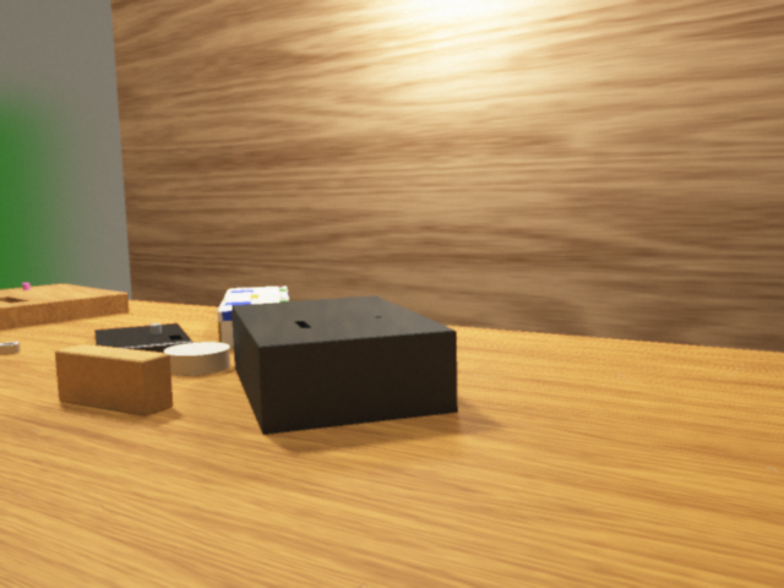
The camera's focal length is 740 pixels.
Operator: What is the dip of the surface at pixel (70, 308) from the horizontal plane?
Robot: 90°
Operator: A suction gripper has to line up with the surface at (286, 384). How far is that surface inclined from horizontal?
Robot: 90°
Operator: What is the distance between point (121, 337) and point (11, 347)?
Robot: 77 millimeters
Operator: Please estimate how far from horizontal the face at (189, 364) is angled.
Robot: 90°
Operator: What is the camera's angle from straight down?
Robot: 83°
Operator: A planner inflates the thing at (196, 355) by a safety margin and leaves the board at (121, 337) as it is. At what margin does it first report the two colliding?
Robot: 34 millimeters
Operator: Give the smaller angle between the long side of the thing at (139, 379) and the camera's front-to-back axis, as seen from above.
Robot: 61°
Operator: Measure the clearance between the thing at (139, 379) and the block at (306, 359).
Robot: 39 millimeters
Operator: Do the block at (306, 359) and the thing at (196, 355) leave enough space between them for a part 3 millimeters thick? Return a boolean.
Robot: true
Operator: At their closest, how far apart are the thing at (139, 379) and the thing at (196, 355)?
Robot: 54 millimeters
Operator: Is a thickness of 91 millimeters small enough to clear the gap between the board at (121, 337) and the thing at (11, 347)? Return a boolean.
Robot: false
